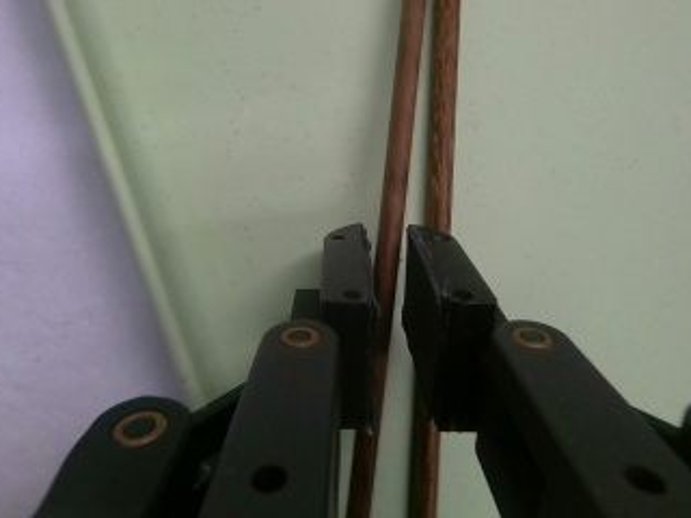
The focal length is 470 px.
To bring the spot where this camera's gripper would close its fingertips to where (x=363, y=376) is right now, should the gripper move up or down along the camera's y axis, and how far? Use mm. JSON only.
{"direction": "down", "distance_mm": 17}

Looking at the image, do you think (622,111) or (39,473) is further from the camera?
(622,111)

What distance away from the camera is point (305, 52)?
0.371ft

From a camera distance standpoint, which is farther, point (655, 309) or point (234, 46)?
point (655, 309)

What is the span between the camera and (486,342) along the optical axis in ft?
0.246

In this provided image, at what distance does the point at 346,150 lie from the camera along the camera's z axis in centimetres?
11.4

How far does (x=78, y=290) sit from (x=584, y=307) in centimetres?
13.2

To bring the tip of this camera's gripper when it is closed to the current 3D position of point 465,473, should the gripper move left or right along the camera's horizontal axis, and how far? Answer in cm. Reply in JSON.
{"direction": "right", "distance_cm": 2.1}

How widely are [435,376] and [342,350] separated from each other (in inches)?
0.64

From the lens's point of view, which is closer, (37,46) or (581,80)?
(37,46)

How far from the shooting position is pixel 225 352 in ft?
0.320

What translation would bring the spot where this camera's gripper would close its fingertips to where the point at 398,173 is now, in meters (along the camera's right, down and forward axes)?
(0.005, -0.023, 0.005)

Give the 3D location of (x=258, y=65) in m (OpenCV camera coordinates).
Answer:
(-0.020, -0.045, 0.108)

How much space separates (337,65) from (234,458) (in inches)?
3.79

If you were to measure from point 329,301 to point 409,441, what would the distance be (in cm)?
5.5

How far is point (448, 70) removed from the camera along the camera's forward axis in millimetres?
126

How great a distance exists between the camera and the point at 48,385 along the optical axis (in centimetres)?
9.1

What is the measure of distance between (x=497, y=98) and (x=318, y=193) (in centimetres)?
6.4

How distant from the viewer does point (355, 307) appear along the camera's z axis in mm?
74

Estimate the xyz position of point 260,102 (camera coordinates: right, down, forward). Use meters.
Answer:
(-0.020, -0.036, 0.107)

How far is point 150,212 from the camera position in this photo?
0.308 feet

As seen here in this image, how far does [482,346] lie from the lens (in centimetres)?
7.5

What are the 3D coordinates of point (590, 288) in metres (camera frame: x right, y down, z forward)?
(0.073, 0.009, 0.140)

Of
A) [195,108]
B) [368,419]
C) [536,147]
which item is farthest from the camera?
[536,147]

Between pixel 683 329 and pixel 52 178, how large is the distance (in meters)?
0.186

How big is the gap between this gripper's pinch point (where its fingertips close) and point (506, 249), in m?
0.040

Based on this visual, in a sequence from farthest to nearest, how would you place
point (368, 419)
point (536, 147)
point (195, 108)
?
point (536, 147), point (195, 108), point (368, 419)
